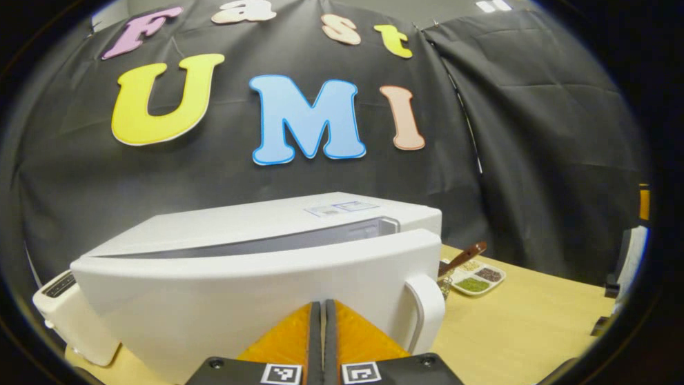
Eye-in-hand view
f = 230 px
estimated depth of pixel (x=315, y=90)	65 cm
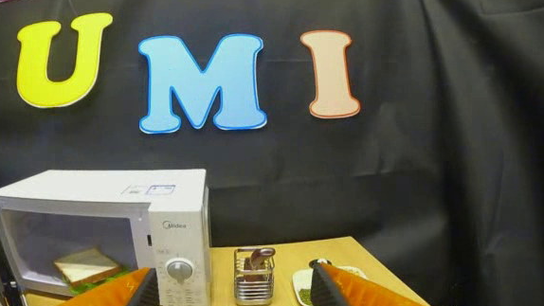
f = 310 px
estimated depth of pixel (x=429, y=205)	91 cm
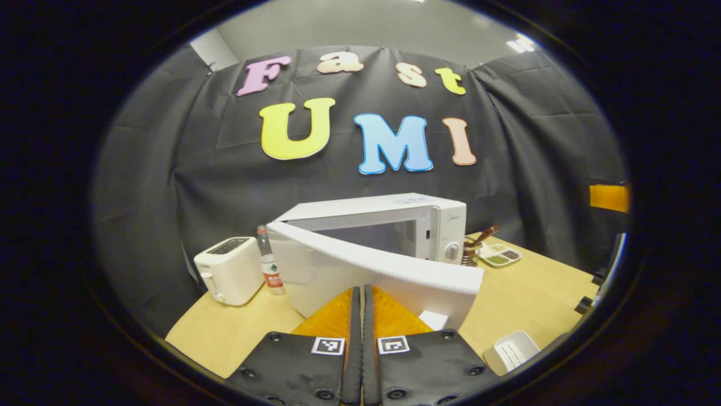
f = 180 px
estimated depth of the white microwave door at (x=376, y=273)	14 cm
